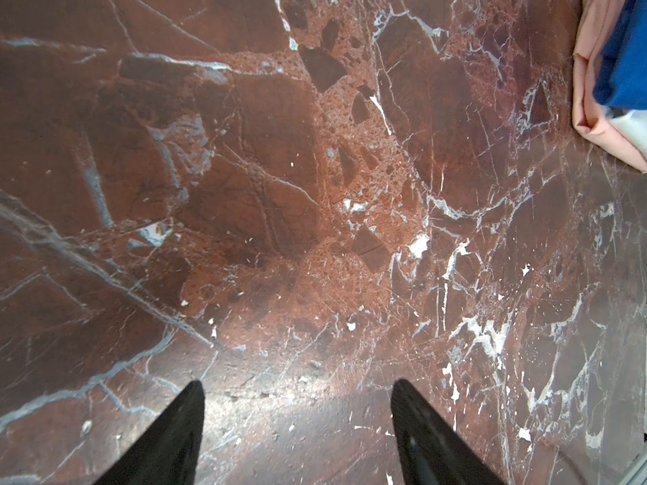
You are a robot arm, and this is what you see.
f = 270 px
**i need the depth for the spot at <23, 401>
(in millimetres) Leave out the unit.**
93

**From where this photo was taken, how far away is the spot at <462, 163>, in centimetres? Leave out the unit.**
23.4

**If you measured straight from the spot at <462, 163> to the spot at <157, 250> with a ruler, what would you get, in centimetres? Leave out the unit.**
23.1

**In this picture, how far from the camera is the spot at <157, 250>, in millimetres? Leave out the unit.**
117

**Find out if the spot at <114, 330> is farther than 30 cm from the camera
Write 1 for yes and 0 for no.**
0

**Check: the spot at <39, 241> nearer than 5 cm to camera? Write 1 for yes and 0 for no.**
0

